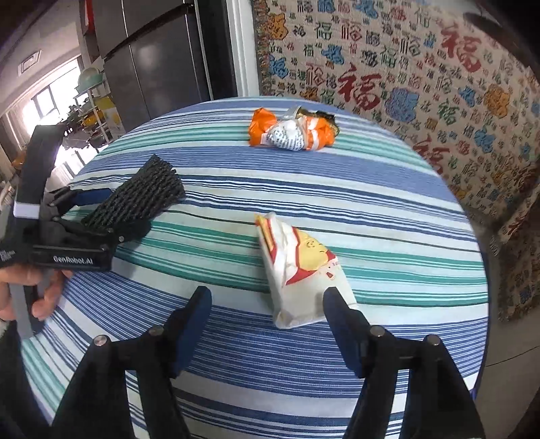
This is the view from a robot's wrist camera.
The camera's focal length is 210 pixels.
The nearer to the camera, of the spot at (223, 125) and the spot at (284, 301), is the spot at (284, 301).
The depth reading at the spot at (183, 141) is 26.9 centimetres.
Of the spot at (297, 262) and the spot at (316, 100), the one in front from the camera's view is the spot at (297, 262).
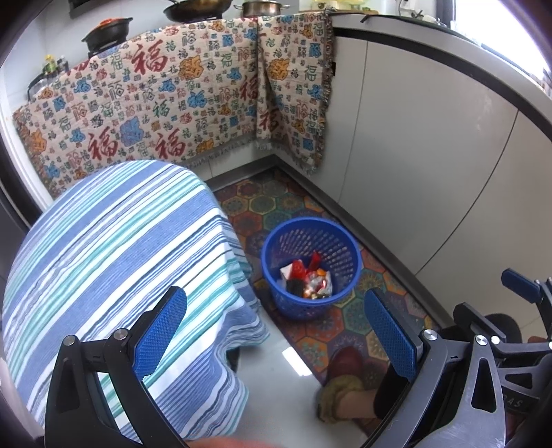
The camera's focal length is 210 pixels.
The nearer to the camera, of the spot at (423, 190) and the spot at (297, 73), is the spot at (423, 190).
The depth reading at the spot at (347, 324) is 62.8 centimetres.
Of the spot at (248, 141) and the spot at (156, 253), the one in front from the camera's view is the spot at (156, 253).
